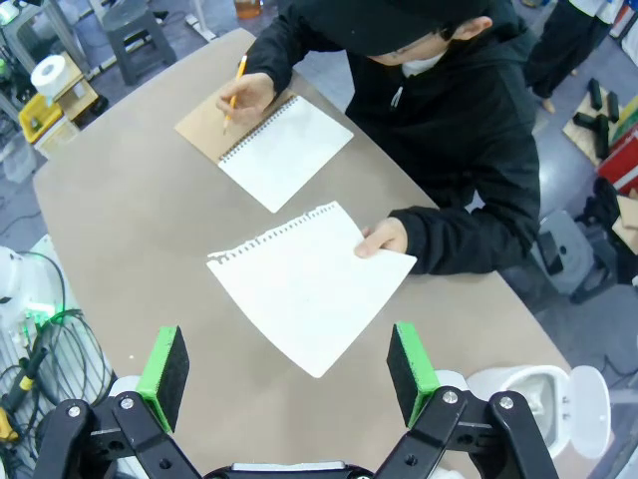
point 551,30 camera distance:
1.199 m
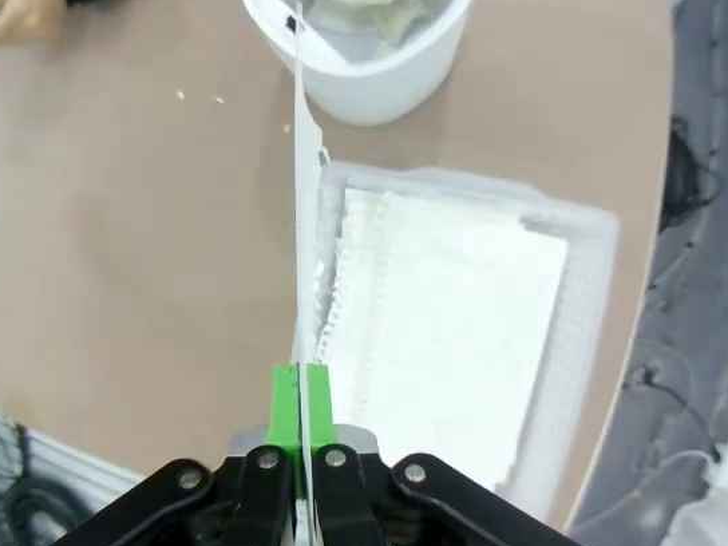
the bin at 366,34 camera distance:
0.353 m
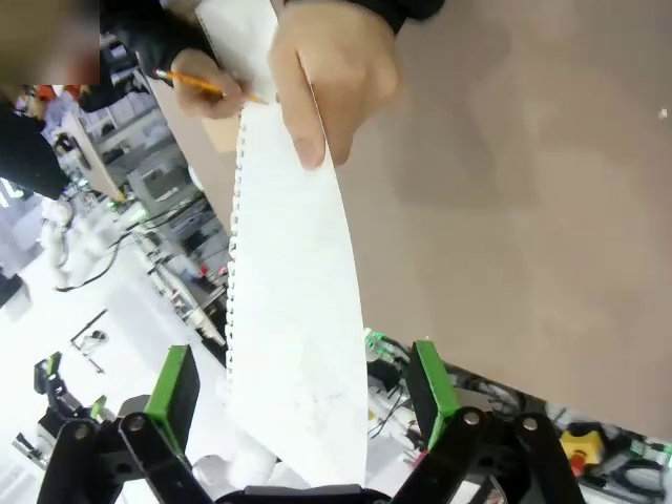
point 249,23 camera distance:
0.355 m
